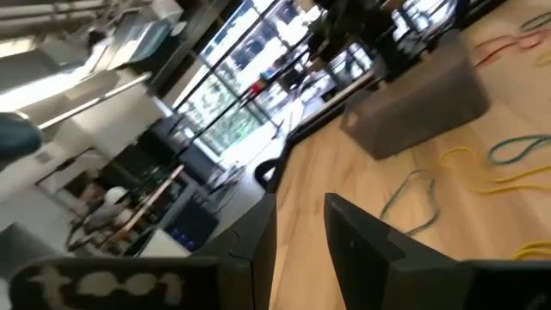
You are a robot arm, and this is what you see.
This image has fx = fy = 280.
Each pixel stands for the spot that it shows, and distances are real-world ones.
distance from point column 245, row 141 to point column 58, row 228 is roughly 3.1 metres
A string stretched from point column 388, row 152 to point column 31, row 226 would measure 4.5 metres.
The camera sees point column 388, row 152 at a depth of 0.4 metres.
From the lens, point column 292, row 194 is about 0.6 metres away.
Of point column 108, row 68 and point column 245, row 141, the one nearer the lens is point column 108, row 68.
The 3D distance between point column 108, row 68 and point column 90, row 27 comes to 0.8 metres.
